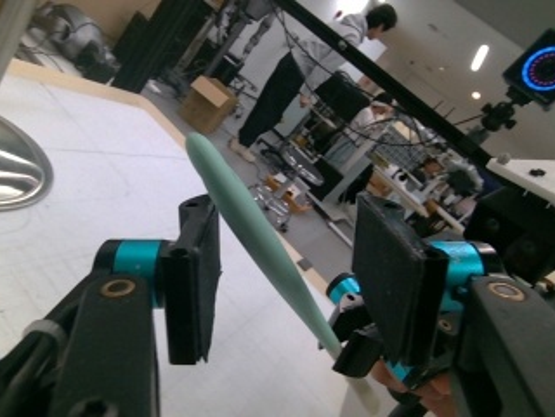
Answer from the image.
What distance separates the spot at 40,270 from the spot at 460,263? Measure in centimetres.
Around 26 cm.
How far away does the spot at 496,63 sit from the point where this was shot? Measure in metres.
Roughly 4.01 m.
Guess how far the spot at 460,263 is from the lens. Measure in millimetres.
The camera is 81 mm from the spot at 460,263.
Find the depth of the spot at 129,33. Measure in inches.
113 in or so.
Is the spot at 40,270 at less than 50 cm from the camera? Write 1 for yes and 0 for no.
1
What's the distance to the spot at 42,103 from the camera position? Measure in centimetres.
Depth: 41 cm.
